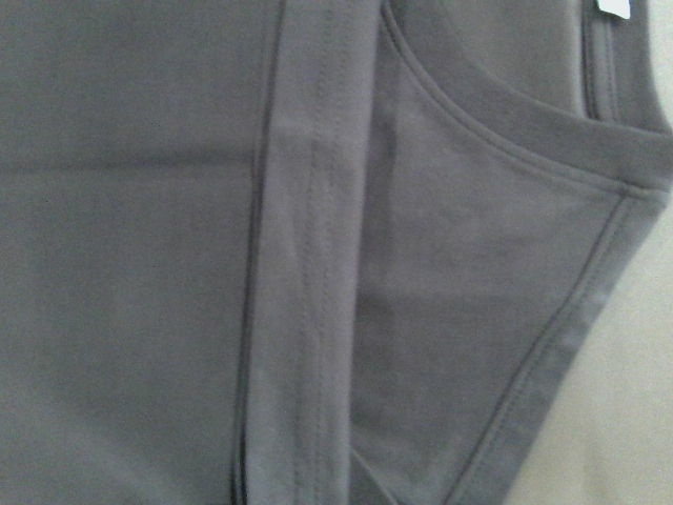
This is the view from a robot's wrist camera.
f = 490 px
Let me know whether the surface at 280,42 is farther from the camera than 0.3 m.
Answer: Nope
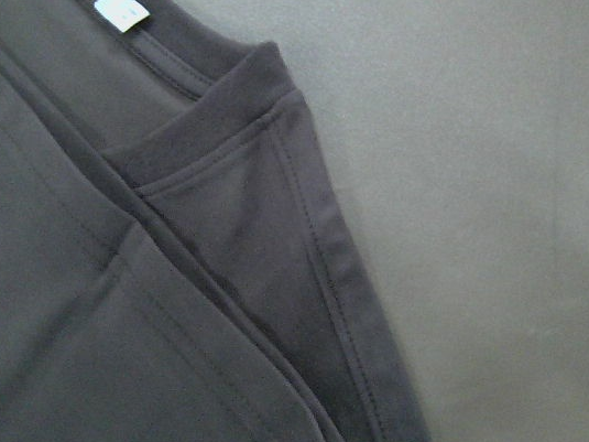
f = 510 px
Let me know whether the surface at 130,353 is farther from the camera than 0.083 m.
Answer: Yep
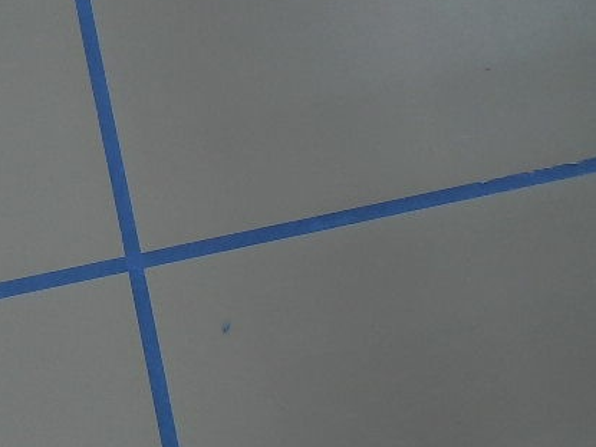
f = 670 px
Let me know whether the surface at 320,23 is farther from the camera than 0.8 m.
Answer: Nope
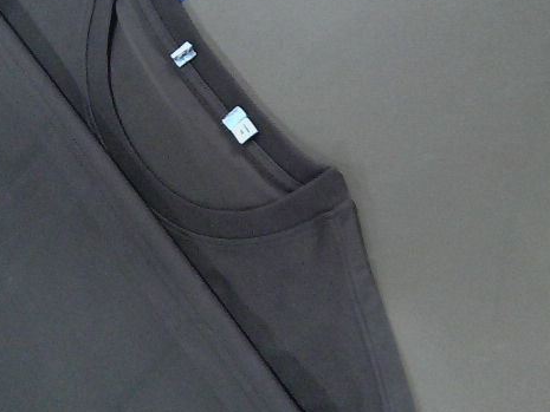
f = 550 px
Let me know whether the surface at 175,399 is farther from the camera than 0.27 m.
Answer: Yep
